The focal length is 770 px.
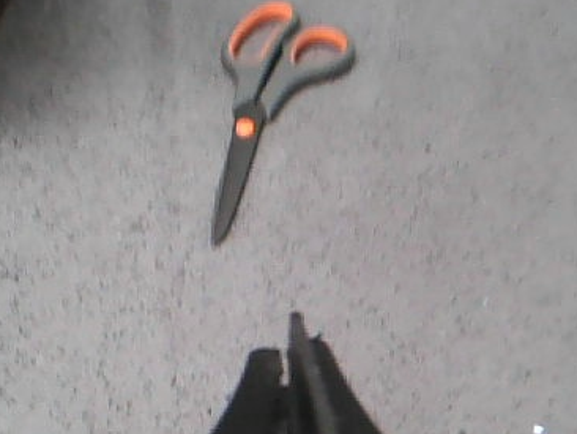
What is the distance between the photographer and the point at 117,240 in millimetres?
371

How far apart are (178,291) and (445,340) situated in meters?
0.122

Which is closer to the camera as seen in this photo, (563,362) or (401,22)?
(563,362)

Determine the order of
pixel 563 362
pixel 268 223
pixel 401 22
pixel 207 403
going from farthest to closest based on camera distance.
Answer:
pixel 401 22 → pixel 268 223 → pixel 563 362 → pixel 207 403

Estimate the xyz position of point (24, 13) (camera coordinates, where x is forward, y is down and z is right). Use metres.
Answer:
(0.481, -0.127, -0.165)

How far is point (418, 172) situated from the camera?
42.0 centimetres

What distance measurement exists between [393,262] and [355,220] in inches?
1.22

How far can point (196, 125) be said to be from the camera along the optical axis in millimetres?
429

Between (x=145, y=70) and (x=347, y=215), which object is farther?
(x=145, y=70)

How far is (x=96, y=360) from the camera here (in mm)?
328

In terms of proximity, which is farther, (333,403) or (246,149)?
(246,149)

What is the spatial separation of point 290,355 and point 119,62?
1.245ft

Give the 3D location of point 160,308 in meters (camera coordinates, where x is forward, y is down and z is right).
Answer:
(0.348, 0.041, -0.058)

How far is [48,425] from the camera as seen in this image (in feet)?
1.010

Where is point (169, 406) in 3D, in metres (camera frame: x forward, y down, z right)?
(0.318, 0.077, -0.048)

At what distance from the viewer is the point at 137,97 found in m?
0.439

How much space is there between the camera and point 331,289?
363 millimetres

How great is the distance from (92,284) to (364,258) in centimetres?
12.9

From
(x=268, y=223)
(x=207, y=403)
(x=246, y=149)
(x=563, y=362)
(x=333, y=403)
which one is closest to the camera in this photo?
(x=333, y=403)

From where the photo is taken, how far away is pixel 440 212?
40.2 centimetres

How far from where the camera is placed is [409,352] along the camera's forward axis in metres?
0.345

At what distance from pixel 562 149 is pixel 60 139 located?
27.8 centimetres

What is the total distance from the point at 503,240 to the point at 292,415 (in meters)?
0.319
